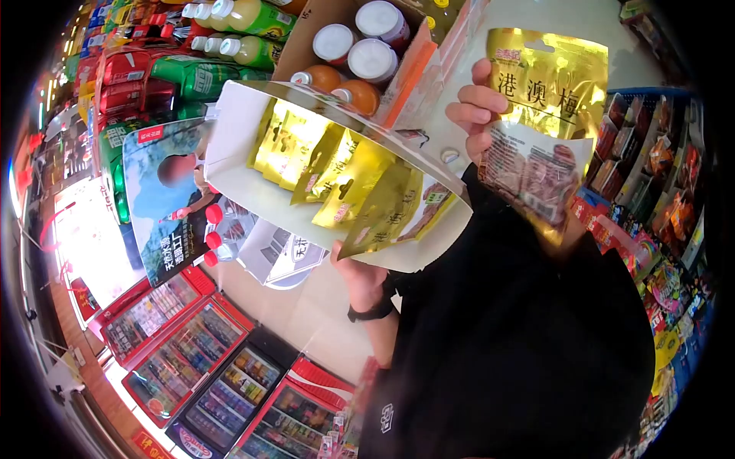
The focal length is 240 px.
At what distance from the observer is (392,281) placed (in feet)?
1.120

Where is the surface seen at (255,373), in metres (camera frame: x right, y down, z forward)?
(-1.342, 1.814, 2.208)

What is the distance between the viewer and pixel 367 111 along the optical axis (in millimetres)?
377

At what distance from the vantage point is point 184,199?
0.968ft

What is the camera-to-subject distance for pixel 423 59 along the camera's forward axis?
0.462m

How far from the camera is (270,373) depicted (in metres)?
2.243

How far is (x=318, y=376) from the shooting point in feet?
7.894

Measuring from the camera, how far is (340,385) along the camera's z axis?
2.394 meters

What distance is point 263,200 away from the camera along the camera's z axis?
0.785 ft

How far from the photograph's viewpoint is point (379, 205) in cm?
19.6

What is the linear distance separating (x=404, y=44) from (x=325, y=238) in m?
0.390

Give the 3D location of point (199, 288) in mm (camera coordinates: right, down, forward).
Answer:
(-2270, 881, 2549)

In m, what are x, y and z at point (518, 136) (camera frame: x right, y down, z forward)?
(0.113, -0.065, 0.137)
